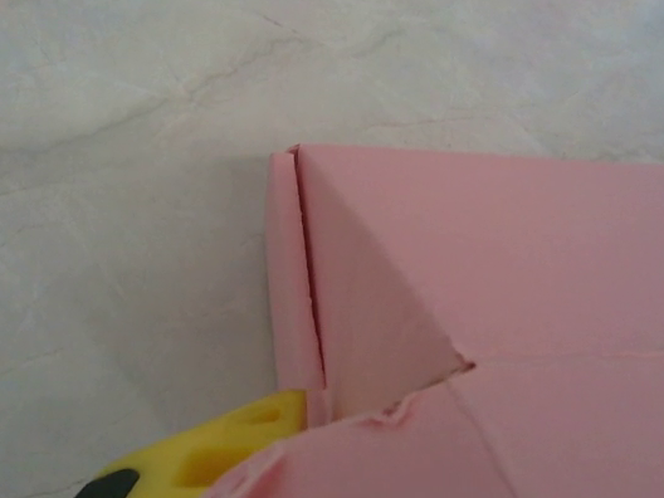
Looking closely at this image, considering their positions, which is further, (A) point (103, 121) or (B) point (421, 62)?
(B) point (421, 62)

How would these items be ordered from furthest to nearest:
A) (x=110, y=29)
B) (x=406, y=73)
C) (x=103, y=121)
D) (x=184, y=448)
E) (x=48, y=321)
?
(x=406, y=73) > (x=110, y=29) > (x=103, y=121) > (x=48, y=321) > (x=184, y=448)

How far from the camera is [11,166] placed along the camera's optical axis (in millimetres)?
157

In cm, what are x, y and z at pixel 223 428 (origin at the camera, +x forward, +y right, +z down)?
(7.6, -1.7, 2.7)

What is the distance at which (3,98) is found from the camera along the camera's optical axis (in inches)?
6.64

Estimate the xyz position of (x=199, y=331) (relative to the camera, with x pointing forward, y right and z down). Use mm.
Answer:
(147, -39, 24)

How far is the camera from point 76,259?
0.483 feet

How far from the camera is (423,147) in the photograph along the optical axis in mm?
213

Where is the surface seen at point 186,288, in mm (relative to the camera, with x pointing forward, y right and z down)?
(152, -45, 12)

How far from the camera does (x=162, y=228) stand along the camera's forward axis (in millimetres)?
160

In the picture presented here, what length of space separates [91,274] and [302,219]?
2.82 inches

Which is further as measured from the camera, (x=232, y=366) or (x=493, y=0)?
(x=493, y=0)

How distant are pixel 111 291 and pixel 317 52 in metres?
0.145

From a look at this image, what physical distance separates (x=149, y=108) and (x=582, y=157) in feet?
0.657

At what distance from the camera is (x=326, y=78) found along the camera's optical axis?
0.219 m

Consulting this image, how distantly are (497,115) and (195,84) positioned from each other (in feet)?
0.468

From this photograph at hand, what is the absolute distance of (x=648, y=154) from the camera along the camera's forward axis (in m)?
0.257

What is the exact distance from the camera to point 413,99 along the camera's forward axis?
22.8 cm

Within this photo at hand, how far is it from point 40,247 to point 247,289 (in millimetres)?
63

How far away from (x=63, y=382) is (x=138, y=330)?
2.3cm

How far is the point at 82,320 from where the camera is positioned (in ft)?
0.456

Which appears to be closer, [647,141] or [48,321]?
[48,321]

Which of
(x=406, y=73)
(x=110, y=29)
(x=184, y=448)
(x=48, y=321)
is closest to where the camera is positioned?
(x=184, y=448)
